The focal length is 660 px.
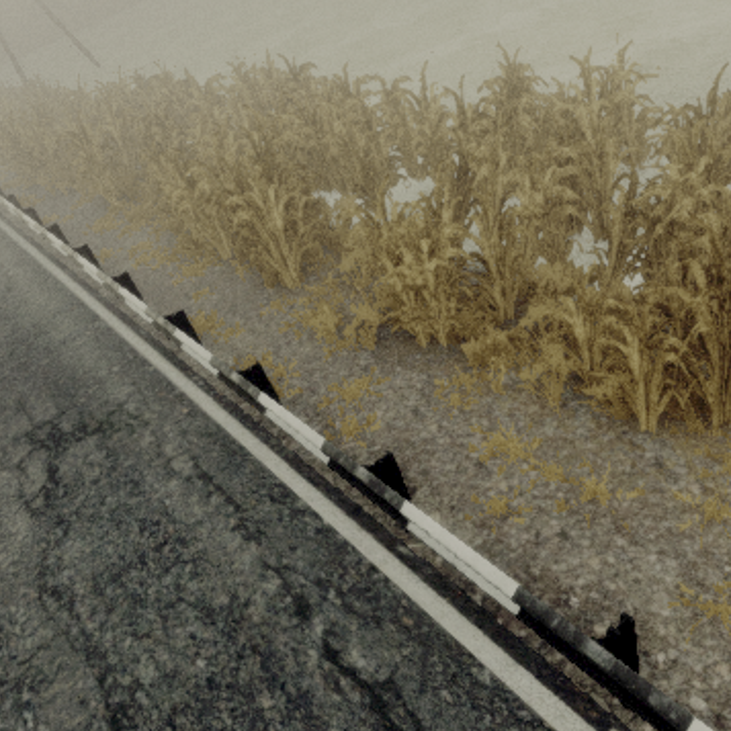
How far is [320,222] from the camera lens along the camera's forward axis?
1025cm

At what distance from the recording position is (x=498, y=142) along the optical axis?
8.35 metres

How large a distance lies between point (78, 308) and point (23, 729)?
732 cm

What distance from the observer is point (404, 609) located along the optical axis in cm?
501

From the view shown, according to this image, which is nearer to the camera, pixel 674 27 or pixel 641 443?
pixel 641 443

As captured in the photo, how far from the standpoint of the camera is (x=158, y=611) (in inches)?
215

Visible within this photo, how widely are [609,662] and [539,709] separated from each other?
3.10 feet

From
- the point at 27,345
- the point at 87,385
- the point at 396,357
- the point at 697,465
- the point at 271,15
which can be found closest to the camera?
the point at 697,465

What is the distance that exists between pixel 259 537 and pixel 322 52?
20.1 meters

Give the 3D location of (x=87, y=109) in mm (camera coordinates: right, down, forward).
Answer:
(-9049, -8266, 20160)

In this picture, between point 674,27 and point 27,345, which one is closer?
point 27,345

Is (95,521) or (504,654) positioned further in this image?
(95,521)

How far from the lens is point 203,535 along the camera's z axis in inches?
237

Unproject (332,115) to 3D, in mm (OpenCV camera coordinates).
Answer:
(-635, -4371, 11460)

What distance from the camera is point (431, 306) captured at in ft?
23.0

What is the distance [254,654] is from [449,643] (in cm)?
147

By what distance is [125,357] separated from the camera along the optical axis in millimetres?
8990

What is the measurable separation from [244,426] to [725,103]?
6.38 m

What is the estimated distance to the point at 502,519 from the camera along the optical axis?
5.60m

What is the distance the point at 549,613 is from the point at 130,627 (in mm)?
3515

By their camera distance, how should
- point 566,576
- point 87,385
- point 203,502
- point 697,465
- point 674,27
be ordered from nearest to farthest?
point 566,576 → point 697,465 → point 203,502 → point 87,385 → point 674,27

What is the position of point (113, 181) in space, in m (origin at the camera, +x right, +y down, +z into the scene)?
(-5.92, -4.29, 14.64)

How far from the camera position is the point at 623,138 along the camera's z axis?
9181mm
